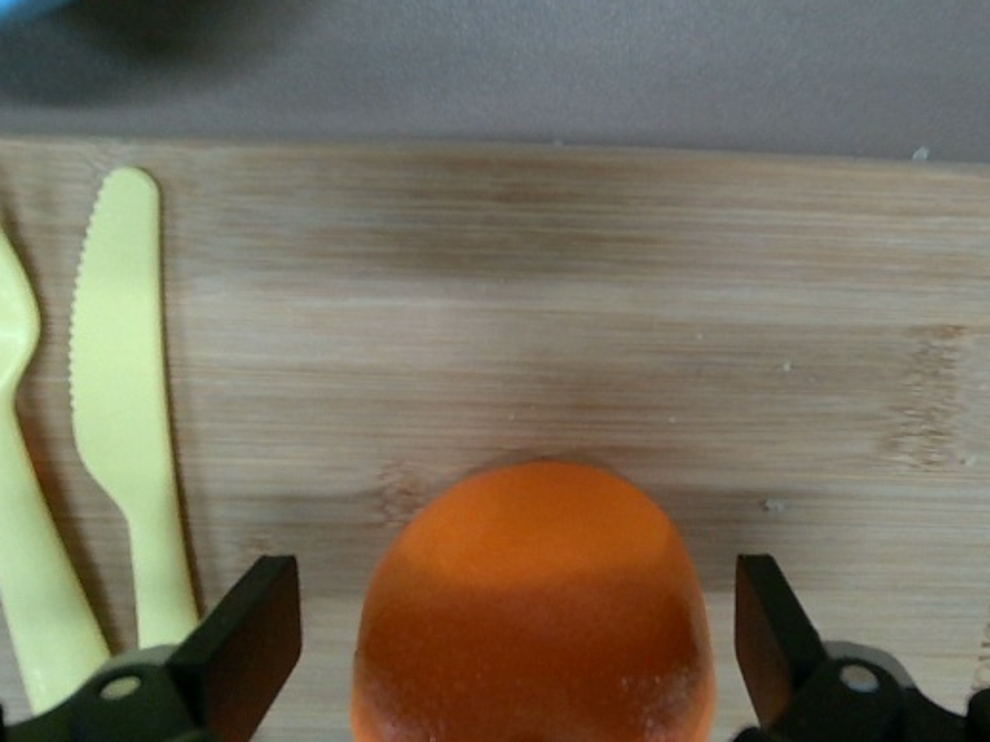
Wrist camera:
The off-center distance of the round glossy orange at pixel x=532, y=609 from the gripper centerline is 0.4 cm to the right.
